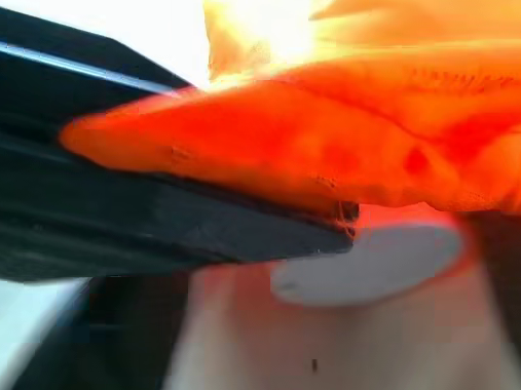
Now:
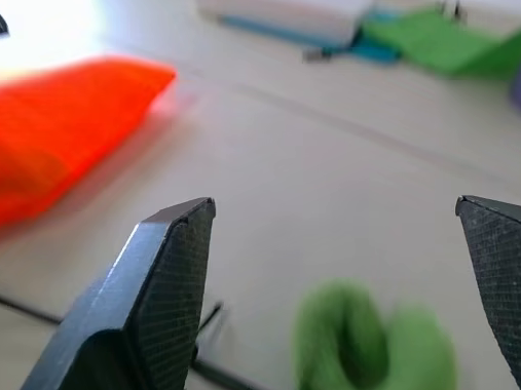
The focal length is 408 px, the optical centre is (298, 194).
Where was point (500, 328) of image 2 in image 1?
on the gripper
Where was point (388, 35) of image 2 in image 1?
out of view
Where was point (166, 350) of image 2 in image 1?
on the gripper
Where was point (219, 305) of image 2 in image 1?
out of view
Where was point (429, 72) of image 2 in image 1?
out of view
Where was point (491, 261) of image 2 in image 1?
on the gripper
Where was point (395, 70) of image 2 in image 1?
out of view
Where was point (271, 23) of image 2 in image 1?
out of view
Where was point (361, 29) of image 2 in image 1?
out of view
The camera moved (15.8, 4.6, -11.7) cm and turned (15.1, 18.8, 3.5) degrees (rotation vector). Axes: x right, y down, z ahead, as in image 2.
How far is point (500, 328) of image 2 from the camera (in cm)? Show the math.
Match in image 1: it moves with the camera, so can't triangulate
Depth ≈ 8.2 cm
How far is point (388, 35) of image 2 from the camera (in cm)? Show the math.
Match in image 1: out of view, so can't triangulate
Depth ≈ 41.6 cm
